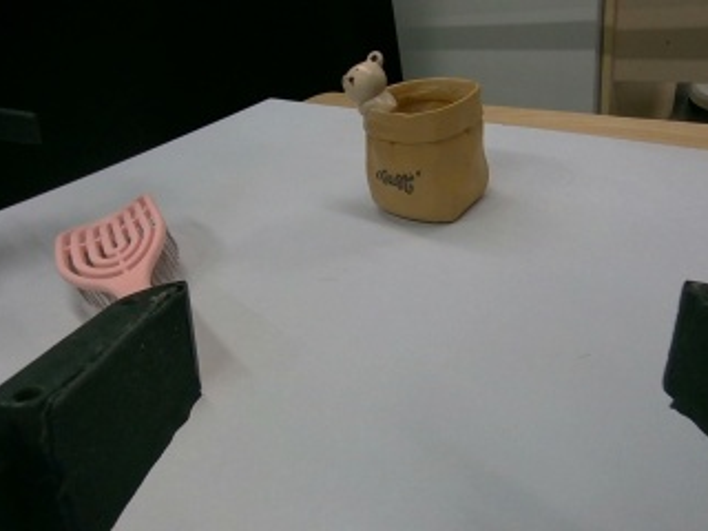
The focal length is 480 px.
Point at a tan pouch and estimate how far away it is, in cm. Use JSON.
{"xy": [428, 164], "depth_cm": 29.7}
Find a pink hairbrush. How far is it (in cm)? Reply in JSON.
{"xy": [118, 251], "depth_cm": 31.4}
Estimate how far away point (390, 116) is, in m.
0.290
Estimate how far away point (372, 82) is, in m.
0.295
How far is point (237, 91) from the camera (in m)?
1.280
